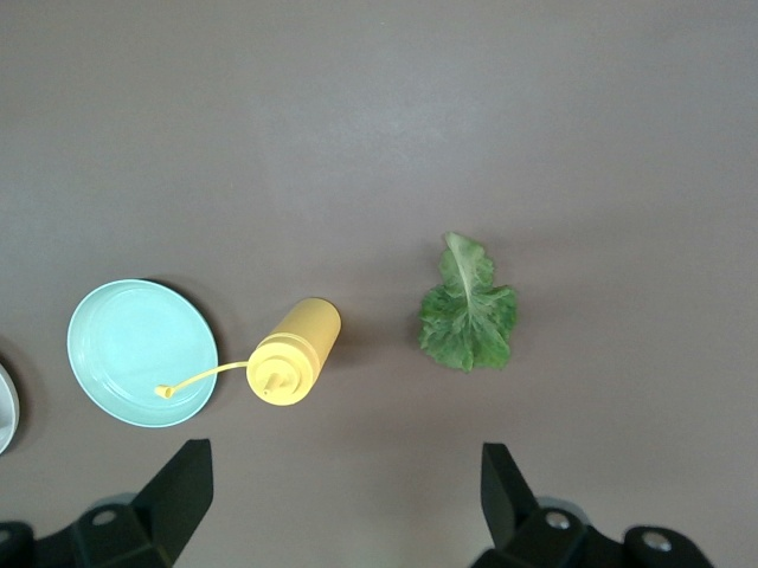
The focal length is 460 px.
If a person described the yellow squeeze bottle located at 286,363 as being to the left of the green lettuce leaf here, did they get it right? Yes
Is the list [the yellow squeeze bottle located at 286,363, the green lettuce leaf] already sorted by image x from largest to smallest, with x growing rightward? No
